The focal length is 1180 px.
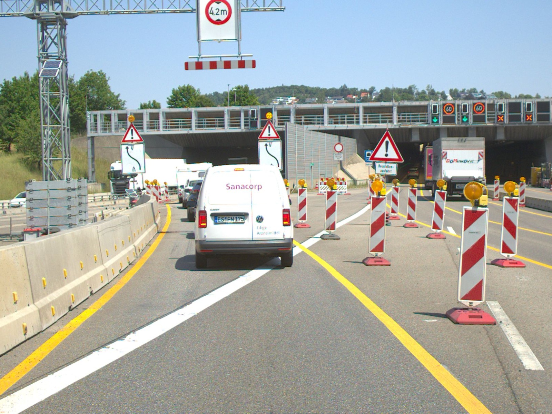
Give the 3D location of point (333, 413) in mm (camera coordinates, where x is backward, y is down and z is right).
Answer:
(-7895, 1372, 383)

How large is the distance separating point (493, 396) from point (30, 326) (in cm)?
463

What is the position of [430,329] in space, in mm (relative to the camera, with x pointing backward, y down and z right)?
(-12436, 1285, 1624)

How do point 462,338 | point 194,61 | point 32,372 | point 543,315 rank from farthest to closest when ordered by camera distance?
point 194,61, point 543,315, point 462,338, point 32,372

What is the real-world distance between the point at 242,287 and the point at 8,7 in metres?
18.8

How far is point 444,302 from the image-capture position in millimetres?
15194

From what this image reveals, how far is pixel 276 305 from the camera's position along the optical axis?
48.0 feet

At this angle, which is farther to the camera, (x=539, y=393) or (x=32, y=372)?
(x=32, y=372)

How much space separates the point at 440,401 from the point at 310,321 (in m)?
4.76

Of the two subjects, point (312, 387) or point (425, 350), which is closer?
point (312, 387)

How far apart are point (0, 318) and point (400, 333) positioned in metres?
4.01

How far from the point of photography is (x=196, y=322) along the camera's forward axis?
13.0m

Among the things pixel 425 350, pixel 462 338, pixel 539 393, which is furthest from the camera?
pixel 462 338

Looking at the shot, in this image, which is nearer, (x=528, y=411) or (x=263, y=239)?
(x=528, y=411)

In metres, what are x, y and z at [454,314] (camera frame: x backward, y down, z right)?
(-13.45, 1.21, 2.04)

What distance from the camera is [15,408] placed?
806cm

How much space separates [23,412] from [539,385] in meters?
3.85

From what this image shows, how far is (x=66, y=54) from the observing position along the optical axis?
33171mm

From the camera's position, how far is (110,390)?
29.0 ft

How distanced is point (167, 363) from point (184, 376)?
0.72 m

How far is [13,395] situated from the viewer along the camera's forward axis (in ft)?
28.1

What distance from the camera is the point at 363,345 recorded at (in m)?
11.1

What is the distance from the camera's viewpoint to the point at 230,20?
33.3 metres
